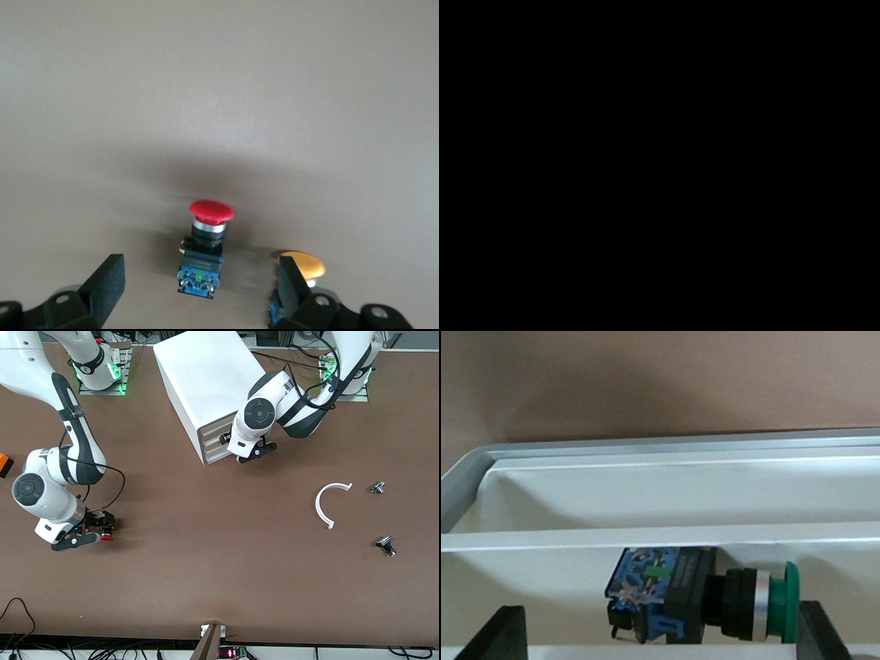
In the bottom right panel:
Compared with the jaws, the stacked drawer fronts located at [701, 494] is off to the right.
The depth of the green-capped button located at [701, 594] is 187 mm.
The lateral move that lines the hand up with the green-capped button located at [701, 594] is 14 mm to the right.
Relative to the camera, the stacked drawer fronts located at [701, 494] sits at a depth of 269 mm.
